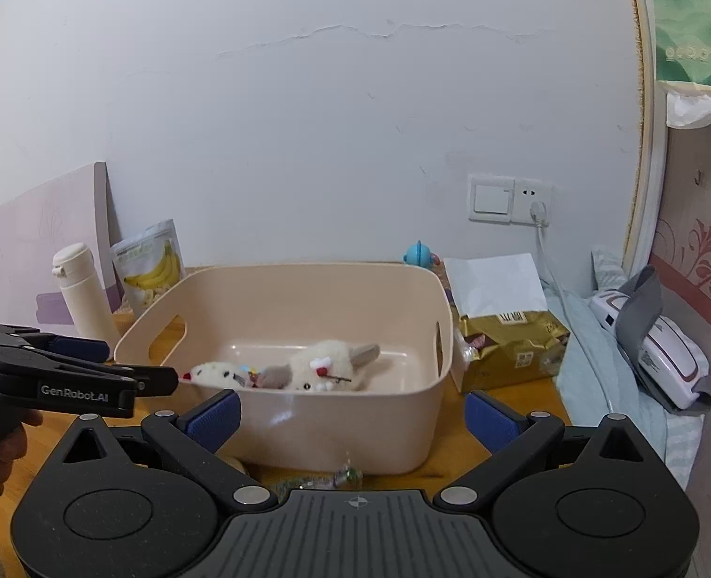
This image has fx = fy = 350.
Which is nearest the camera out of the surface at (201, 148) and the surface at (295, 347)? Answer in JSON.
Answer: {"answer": "surface at (295, 347)"}
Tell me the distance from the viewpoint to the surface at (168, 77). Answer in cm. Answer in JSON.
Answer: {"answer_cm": 54.2}
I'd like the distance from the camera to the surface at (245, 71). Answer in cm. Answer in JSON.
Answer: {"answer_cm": 54.1}
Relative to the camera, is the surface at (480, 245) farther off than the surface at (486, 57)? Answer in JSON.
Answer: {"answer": true}
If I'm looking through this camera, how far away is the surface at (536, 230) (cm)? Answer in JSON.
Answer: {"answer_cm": 63.8}
